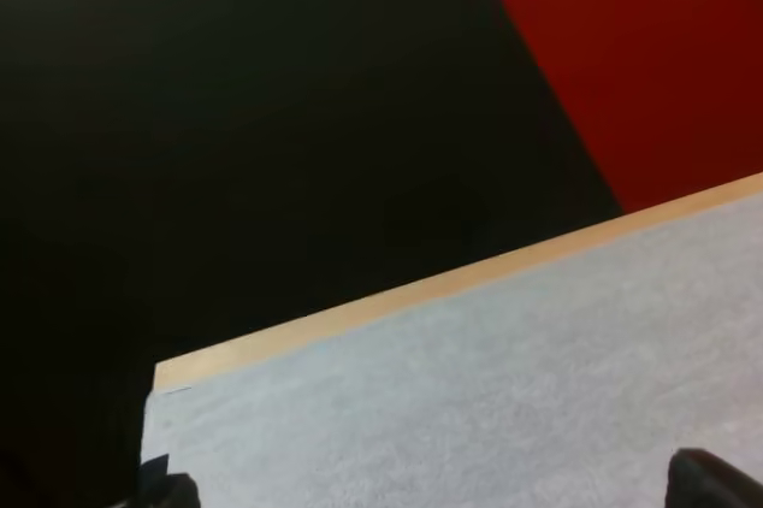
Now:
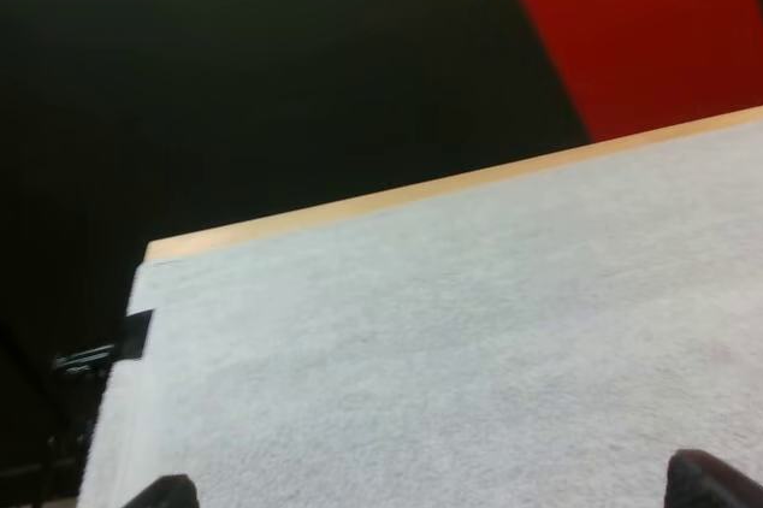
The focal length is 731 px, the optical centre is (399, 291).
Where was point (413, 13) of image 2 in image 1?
[411, 78]
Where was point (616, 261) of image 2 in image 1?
[670, 372]
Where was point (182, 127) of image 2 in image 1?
[178, 215]
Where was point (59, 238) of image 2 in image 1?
[60, 339]
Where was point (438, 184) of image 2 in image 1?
[459, 276]
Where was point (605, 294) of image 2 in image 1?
[665, 417]
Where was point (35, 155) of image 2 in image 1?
[26, 260]
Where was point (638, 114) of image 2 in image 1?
[655, 154]
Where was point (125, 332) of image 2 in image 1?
[140, 487]
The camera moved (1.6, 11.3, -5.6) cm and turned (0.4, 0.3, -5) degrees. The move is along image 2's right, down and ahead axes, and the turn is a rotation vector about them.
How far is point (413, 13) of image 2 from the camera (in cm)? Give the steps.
In image 1: (411, 78)
Lens distortion: small
Without the rotation = (411, 78) rotated by (-0.4, -0.3, 5) degrees = (425, 85)
Disparity in y = 85 - 13 = 72 px
Pixels from centre = 85 - 291 = -206 px
Depth = (focal length * move down - pixels from centre * move ahead) / disparity = (731 * 11.3 - (-206) * (-5.6)) / 72 = (8260.3 - 1153.6) / 72 = 7106.7 / 72 = 98.7 cm
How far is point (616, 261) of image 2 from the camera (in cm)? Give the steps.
In image 1: (670, 372)
Lens distortion: small
Without the rotation = (670, 372) rotated by (-0.4, -0.3, 5) degrees = (658, 400)
Disparity in y = 400 - 261 = 139 px
Pixels from centre = 400 - 291 = 109 px
Depth = (focal length * move down - pixels from centre * move ahead) / disparity = (731 * 11.3 - 109 * (-5.6)) / 139 = (8260.3 - (-610.4)) / 139 = 8870.7 / 139 = 63.8 cm
